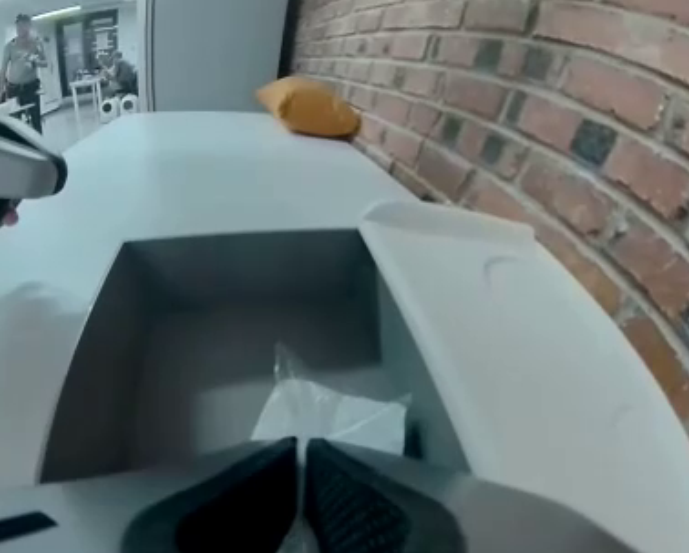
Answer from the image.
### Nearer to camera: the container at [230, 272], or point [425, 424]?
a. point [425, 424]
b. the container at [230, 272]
a.

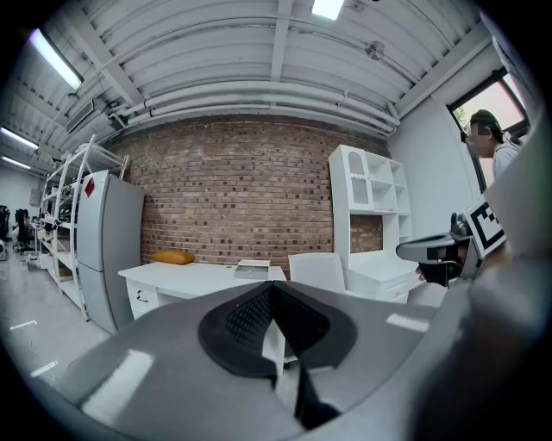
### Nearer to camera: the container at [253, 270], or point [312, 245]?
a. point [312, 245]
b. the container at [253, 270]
b.

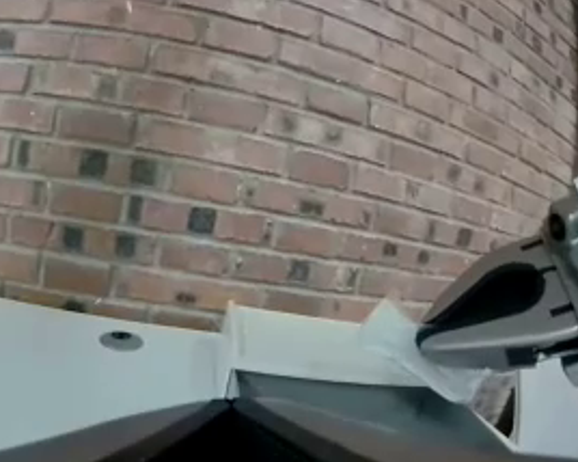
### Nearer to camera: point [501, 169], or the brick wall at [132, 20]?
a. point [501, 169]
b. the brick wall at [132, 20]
b.

